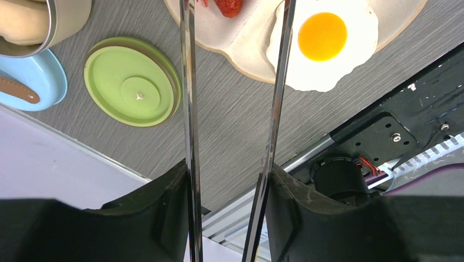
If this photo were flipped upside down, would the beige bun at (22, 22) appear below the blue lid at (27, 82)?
yes
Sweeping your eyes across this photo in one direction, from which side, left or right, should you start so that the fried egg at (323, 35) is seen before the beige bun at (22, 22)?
right
